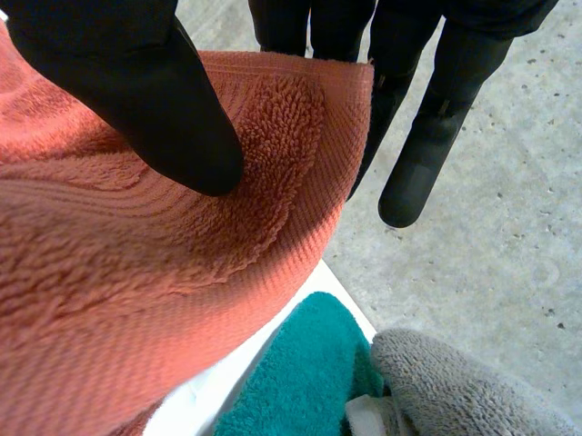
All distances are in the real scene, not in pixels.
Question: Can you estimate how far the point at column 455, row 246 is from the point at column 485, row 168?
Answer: 111 millimetres.

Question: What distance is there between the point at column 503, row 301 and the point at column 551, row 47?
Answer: 327 millimetres.

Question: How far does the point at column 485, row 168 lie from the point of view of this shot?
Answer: 469 millimetres.

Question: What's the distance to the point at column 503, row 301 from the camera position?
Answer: 486 millimetres.

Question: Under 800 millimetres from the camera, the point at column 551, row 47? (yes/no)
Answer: Yes.

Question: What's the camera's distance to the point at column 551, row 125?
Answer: 443 millimetres.

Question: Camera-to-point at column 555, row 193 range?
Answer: 451 millimetres.

